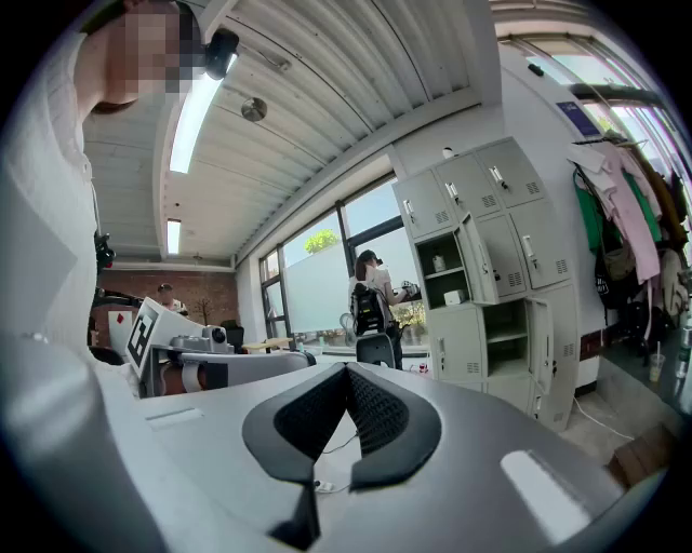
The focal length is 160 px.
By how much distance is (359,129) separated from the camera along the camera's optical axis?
1282mm

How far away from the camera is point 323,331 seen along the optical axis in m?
2.37

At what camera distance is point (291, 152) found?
1426 millimetres

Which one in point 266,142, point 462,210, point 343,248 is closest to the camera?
point 462,210

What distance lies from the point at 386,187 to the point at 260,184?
1551 mm

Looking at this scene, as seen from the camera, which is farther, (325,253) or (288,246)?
(288,246)

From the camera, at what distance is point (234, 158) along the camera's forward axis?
124.4 cm

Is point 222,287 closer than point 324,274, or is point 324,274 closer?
point 324,274

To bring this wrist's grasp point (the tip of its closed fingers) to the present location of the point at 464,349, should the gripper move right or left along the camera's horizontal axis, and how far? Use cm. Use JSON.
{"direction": "right", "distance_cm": 67.1}

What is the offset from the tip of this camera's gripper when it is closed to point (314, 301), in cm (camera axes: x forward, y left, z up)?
(236.6, 49.3, -27.4)

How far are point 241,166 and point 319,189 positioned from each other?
0.96 metres

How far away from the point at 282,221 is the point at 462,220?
2.44 meters

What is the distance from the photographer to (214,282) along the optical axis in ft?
10.53

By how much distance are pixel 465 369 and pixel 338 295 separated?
5.492 ft

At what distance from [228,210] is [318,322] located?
216.2 centimetres

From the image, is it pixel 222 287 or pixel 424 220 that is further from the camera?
pixel 222 287

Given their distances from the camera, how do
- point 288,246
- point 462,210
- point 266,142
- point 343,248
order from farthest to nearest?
1. point 288,246
2. point 343,248
3. point 266,142
4. point 462,210

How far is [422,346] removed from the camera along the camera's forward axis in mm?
1689

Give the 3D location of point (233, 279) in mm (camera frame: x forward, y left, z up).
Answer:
(3574, 2813, 39)

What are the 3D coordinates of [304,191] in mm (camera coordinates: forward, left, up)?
(1965, 558, 1178)

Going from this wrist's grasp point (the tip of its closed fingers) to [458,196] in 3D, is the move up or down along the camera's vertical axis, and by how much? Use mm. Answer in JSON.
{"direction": "up", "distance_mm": 538}

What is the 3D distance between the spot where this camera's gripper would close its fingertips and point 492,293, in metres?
0.76

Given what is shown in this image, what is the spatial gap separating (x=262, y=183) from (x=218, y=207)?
785 millimetres

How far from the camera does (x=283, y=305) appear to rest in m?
2.87

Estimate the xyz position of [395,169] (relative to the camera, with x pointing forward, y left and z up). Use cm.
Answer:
(137.8, -47.4, 109.3)

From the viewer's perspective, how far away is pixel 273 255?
3.16 meters

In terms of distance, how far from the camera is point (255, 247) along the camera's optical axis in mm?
2999
